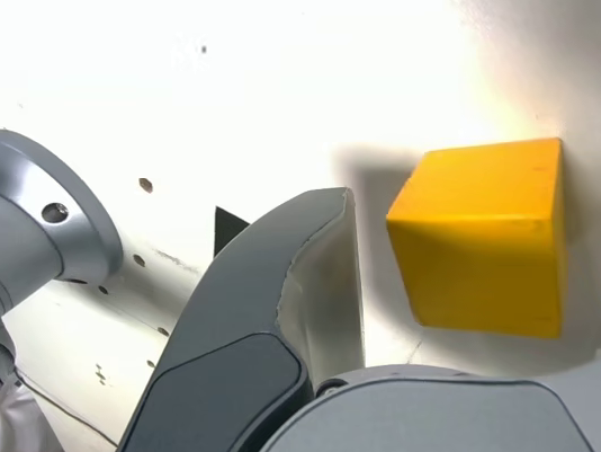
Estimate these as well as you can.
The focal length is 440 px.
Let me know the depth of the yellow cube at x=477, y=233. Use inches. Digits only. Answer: 4.1
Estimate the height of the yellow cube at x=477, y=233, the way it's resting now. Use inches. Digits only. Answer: 1.6
